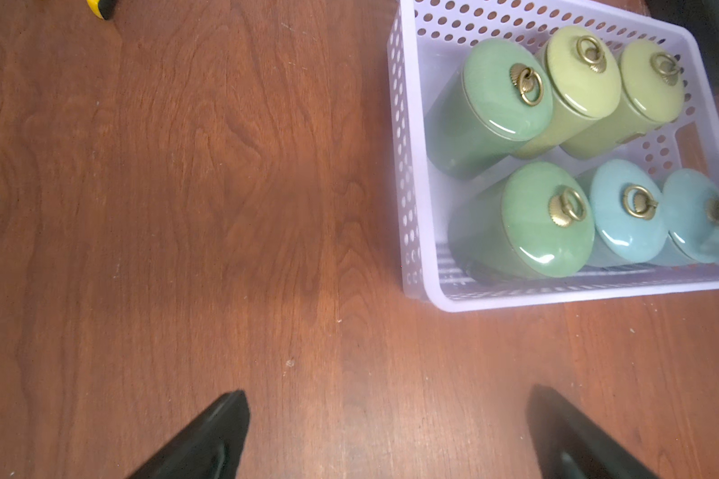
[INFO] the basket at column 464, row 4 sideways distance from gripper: Right: 68 mm
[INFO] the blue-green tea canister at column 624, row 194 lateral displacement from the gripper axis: Right: 178 mm
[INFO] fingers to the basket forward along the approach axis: 275 mm
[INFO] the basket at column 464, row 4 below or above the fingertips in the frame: Above
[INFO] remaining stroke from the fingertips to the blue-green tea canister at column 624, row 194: 154 mm
